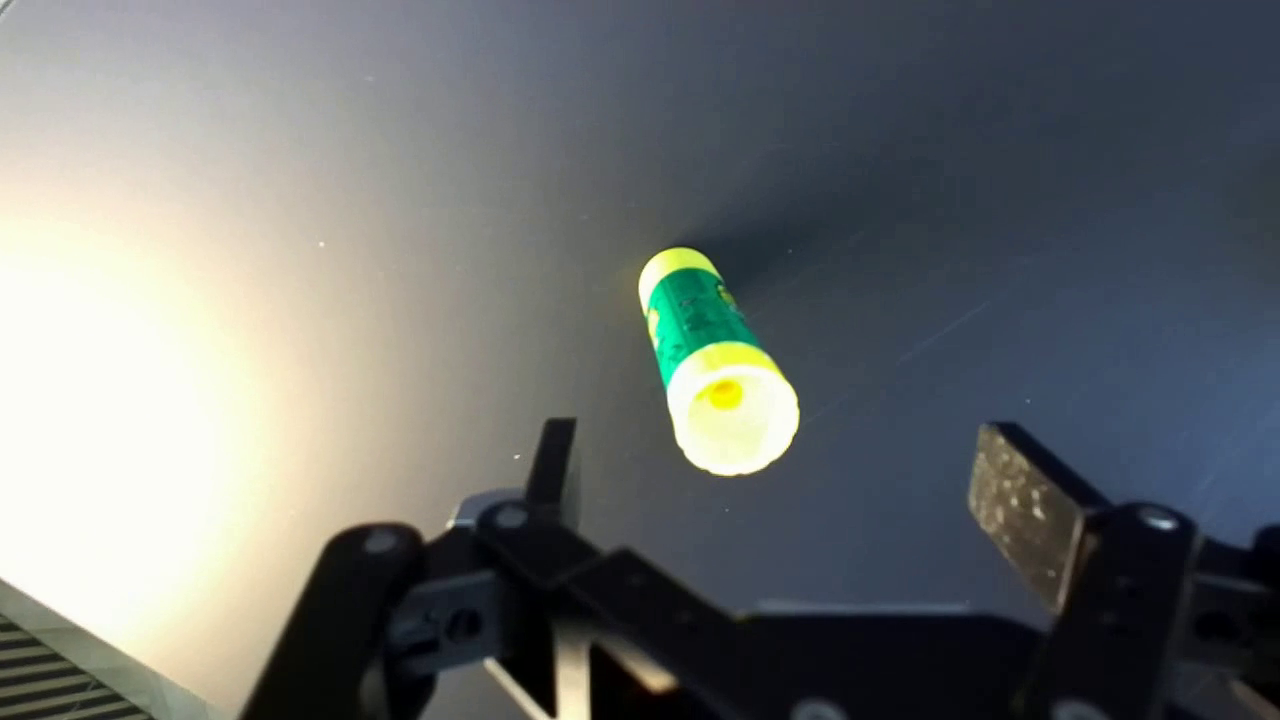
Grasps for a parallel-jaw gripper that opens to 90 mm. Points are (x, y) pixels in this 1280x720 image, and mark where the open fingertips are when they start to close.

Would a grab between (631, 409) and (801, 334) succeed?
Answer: Yes

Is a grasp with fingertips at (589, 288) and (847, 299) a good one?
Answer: No

